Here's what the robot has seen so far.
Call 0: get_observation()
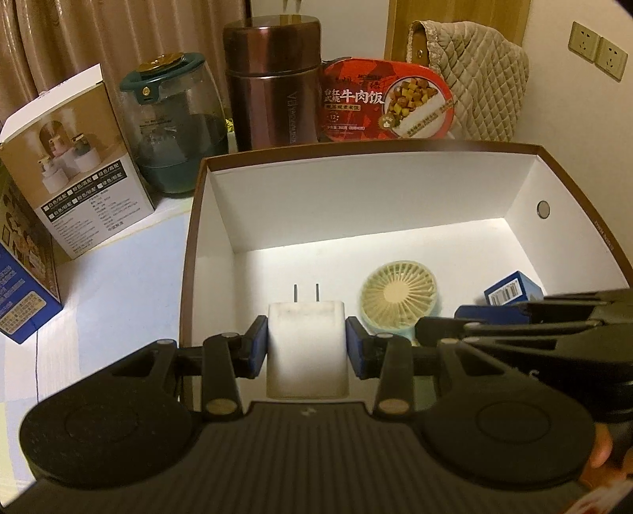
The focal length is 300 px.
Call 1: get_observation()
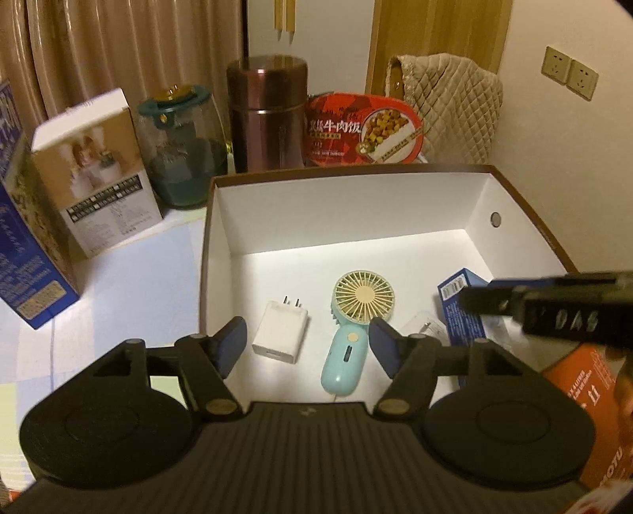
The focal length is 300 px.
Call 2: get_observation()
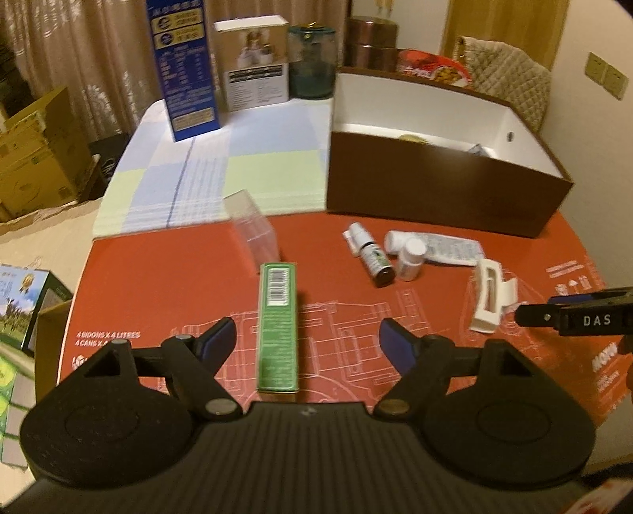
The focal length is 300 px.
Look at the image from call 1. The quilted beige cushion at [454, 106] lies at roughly 22 inches from the camera.
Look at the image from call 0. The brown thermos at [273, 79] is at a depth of 11 inches.
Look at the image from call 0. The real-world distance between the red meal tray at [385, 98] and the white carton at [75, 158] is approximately 15 inches.
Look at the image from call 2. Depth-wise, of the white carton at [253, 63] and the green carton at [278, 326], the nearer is the green carton.
